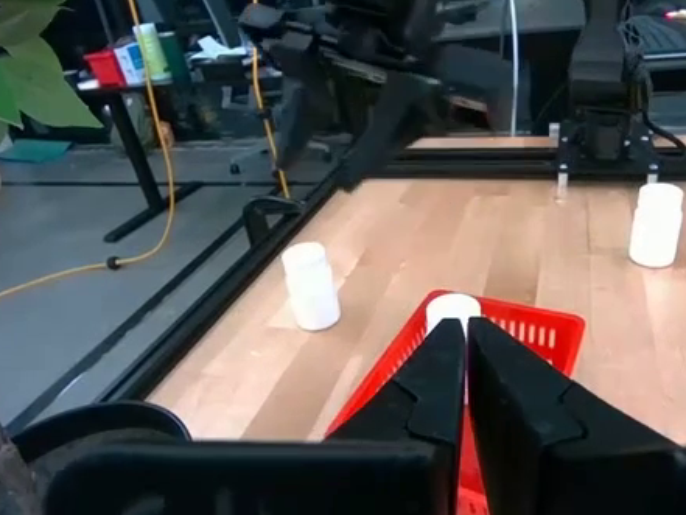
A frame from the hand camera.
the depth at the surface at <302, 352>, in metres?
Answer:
approximately 0.44 m
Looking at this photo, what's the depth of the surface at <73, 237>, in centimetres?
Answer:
approximately 306 cm
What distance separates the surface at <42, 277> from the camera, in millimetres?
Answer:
approximately 2679 mm
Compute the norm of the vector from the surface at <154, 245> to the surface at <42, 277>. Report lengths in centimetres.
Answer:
approximately 53 cm
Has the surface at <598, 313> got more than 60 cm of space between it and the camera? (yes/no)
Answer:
no
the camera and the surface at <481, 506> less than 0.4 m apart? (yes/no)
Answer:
yes
